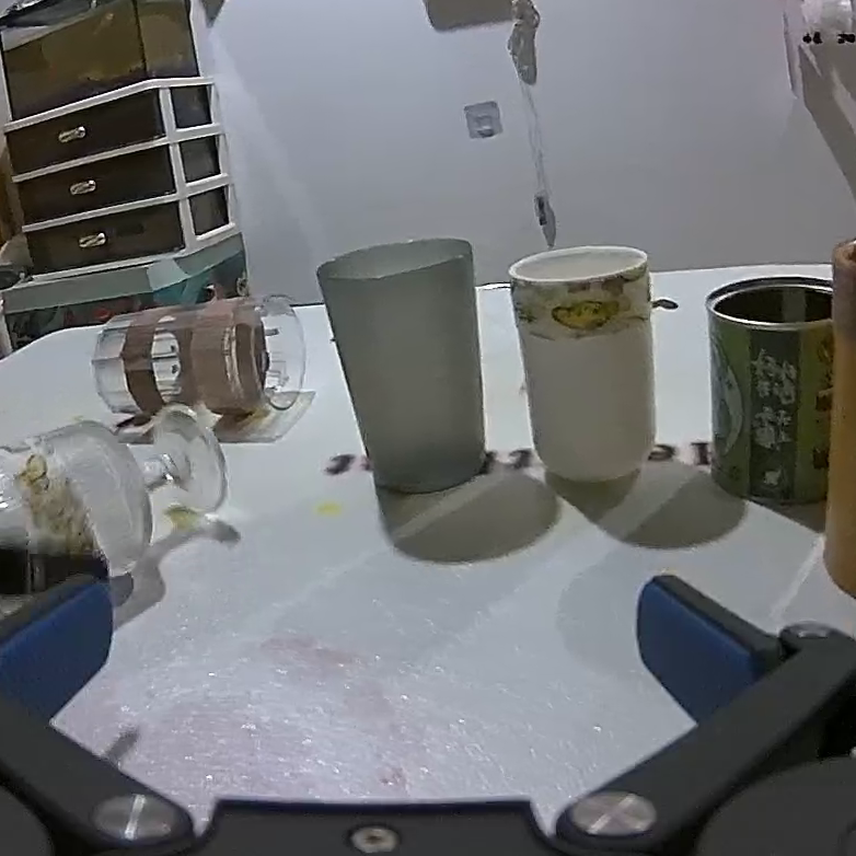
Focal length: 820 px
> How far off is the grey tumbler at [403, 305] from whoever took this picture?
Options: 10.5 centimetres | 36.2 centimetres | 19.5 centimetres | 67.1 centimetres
36.2 centimetres
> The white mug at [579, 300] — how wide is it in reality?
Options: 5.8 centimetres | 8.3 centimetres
5.8 centimetres
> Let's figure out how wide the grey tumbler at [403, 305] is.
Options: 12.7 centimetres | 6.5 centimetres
6.5 centimetres
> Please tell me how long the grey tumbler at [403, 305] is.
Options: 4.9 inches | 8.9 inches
4.9 inches
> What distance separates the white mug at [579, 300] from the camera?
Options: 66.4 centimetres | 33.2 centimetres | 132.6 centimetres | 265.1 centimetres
33.2 centimetres
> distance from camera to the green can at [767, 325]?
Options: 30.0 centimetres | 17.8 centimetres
30.0 centimetres
